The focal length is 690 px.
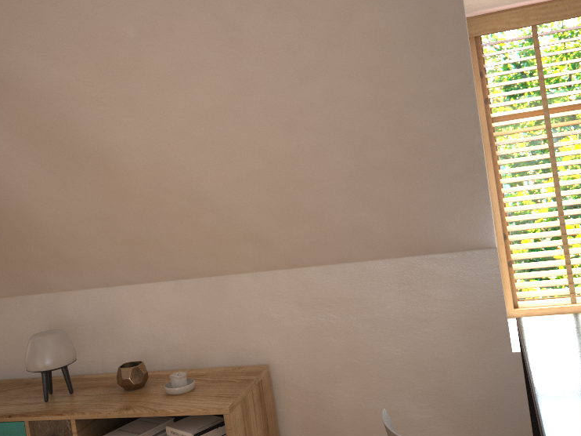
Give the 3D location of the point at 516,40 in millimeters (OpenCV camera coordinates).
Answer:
(1125, -885, 3479)

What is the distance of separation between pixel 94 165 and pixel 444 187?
139cm

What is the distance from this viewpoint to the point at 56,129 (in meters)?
2.57

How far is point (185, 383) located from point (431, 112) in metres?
1.64

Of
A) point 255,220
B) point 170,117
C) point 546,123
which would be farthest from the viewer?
point 546,123

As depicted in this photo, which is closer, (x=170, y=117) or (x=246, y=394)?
(x=170, y=117)

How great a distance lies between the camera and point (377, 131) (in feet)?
8.18

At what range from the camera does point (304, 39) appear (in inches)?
84.6

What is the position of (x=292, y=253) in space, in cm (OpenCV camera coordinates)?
(1, 16, 323)

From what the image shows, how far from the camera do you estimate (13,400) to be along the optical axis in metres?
3.37

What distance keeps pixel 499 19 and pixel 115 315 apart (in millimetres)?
2467

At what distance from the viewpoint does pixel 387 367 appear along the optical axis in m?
3.27

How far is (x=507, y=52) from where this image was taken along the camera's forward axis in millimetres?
3501

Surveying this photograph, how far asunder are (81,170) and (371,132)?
1178mm

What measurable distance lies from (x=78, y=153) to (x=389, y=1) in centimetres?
136

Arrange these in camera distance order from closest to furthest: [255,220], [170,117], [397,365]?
[170,117]
[255,220]
[397,365]

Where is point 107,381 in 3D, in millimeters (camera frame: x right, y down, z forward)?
(-917, 817, 3483)

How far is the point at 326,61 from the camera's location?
222 cm

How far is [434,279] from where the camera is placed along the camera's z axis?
317 centimetres

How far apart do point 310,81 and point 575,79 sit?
1.88m

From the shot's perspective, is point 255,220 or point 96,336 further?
point 96,336

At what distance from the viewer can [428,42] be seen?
2140 mm
